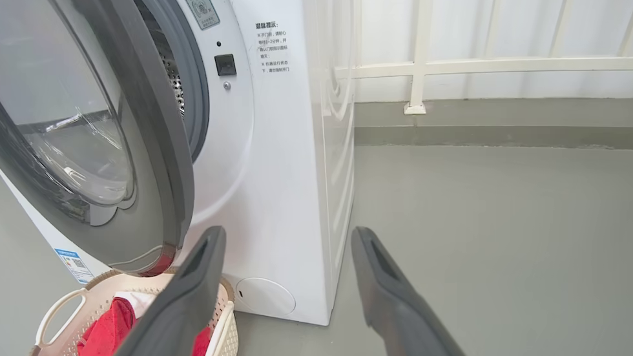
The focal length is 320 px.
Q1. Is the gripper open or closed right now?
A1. Open

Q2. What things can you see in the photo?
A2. Washing machine, laundry basket, red and white cloth, railing, gripper

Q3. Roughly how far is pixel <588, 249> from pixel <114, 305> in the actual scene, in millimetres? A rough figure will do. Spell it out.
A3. Eight hundred nineteen millimetres

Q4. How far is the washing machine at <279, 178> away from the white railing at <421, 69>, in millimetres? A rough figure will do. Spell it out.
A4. Seven hundred eighty-eight millimetres

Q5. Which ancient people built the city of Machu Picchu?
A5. Machu Picchu was built by the Inca.

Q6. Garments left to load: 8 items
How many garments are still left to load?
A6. 8 items

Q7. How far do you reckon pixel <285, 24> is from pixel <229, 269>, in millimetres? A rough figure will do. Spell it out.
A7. Three hundred sixty millimetres

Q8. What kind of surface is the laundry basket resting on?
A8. A smooth grey floor

